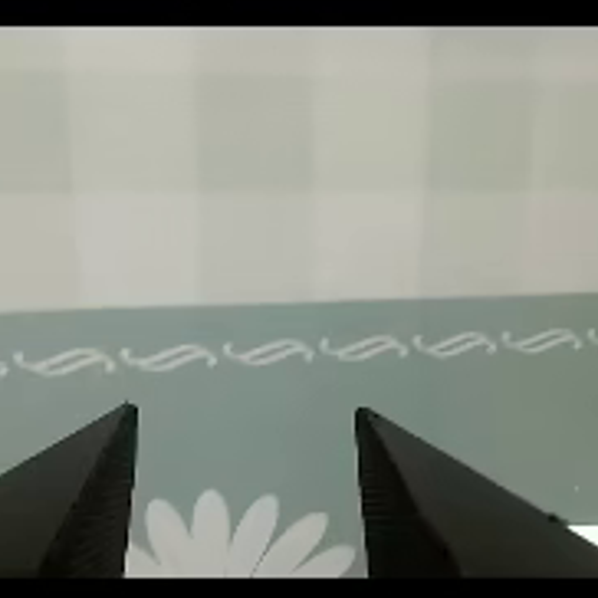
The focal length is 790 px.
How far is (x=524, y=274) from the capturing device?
0.971 feet

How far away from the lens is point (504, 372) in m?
0.30

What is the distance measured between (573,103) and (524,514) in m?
0.24

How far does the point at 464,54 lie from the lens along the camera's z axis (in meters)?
0.27

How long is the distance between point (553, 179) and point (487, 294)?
0.155ft

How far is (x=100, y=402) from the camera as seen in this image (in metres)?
0.27

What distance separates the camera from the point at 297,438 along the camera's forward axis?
0.946 ft

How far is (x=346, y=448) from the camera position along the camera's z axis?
0.965ft

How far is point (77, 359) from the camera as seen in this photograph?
26.2 centimetres

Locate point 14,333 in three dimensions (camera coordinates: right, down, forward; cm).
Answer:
(-9.3, 1.1, 25.5)

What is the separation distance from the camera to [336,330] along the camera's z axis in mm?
283

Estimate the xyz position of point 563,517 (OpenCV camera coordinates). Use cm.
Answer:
(10.7, 8.8, 32.2)

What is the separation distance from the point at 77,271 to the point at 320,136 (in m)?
0.09

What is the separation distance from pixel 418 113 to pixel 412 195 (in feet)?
0.09

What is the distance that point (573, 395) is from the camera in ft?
1.02

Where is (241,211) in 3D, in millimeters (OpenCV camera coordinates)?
(-19, -29, 265)

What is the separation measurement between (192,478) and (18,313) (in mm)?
85

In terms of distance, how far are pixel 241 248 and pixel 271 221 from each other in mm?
13
